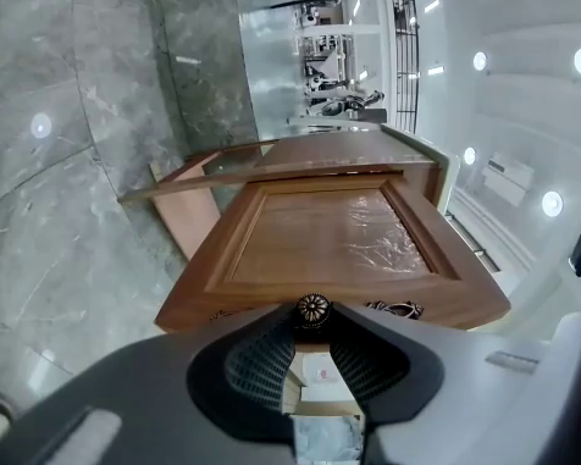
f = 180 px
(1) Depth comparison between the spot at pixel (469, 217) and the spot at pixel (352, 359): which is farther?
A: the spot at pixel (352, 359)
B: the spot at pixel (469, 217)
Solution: B
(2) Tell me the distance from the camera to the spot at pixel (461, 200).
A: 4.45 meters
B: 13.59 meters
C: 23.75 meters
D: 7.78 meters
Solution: A
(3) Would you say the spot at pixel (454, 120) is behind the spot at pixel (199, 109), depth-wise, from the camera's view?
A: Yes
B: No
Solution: A
